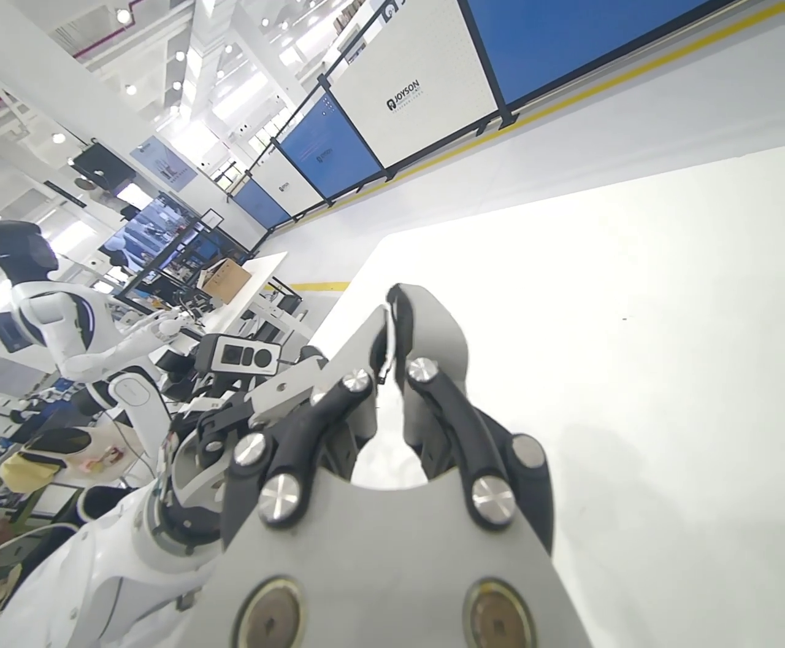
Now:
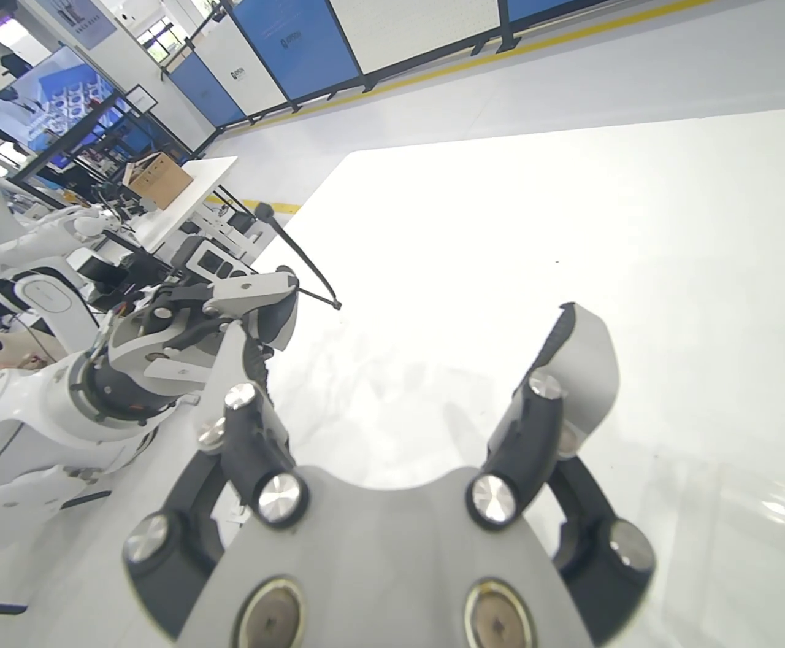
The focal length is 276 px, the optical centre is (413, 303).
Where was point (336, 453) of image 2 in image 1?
hidden
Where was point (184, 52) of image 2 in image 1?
[244, 180]
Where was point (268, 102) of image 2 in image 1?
[308, 203]
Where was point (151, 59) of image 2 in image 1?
[220, 189]
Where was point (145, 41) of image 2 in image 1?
[216, 177]
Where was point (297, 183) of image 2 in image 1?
[334, 263]
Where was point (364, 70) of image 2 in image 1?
[385, 165]
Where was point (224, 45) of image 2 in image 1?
[273, 169]
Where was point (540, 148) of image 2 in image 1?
[568, 207]
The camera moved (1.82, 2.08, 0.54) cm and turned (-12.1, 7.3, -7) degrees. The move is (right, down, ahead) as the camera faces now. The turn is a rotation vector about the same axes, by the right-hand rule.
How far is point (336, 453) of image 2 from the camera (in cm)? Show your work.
In image 1: hidden, so can't triangulate
Estimated depth ≈ 29.6 cm
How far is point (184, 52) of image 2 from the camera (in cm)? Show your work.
In image 1: (244, 180)
Lens distortion: small
With the camera's turn undone = (244, 180) rotated by (12.1, -7.3, 7) degrees = (185, 55)
Shift in y = 55 − 52 = 3 px, too small to triangulate
Estimated depth ≈ 329.6 cm
